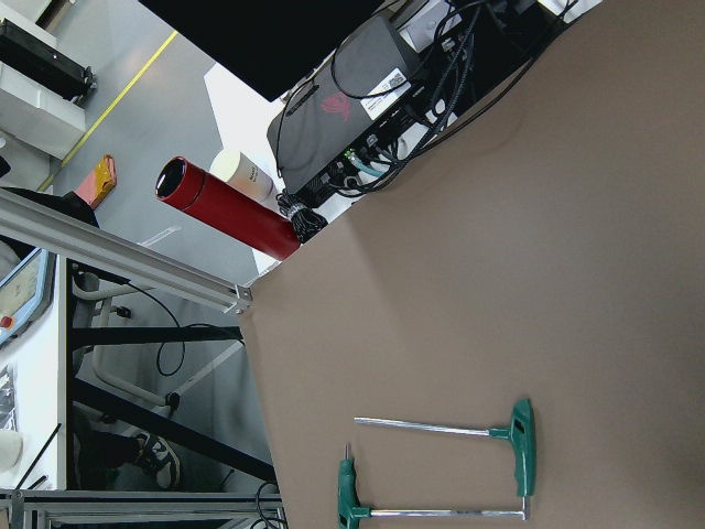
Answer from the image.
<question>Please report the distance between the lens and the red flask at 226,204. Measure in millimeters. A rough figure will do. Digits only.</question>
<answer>694</answer>
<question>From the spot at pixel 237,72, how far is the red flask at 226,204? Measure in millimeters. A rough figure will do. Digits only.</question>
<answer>170</answer>
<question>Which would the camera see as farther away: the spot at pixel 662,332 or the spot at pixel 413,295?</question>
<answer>spot at pixel 413,295</answer>
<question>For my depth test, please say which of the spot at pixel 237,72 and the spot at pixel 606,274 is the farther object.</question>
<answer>spot at pixel 237,72</answer>
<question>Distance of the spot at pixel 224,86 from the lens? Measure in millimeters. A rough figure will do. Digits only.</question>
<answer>1090</answer>
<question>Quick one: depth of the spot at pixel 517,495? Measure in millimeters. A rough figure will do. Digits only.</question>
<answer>431</answer>
